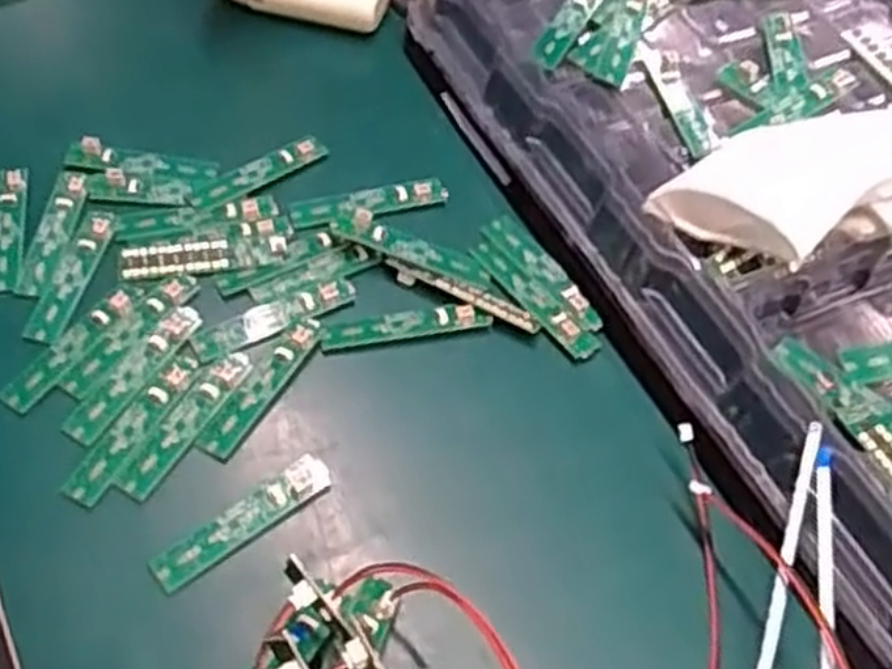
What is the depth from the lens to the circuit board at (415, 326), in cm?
49.1
